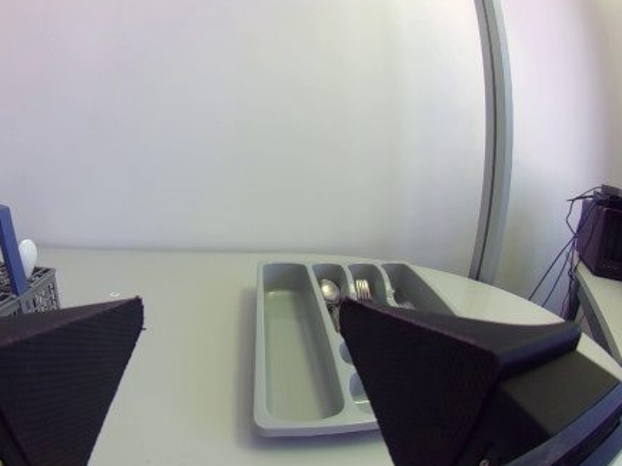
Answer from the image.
<question>Which is farther out, point x=107, y=311 or point x=67, y=234?</question>
<answer>Point x=67, y=234.</answer>
<question>So how far away from us is point x=293, y=60 in this picture?</question>
<answer>Approximately 72.1 centimeters.</answer>
<question>Estimate the camera's range to point x=42, y=214.</question>
<answer>Approximately 66.4 centimeters.</answer>
<question>Work out how far point x=159, y=64 is from the camera's viewpoint.</question>
<answer>Approximately 65.5 centimeters.</answer>
<question>For this image, determine the depth of point x=79, y=19.</question>
<answer>Approximately 55.8 centimeters.</answer>
<question>Distance, point x=67, y=234 to point x=107, y=311?</question>
<answer>Approximately 86.7 centimeters.</answer>
<question>Let me know the depth of point x=129, y=33.</question>
<answer>Approximately 61.0 centimeters.</answer>
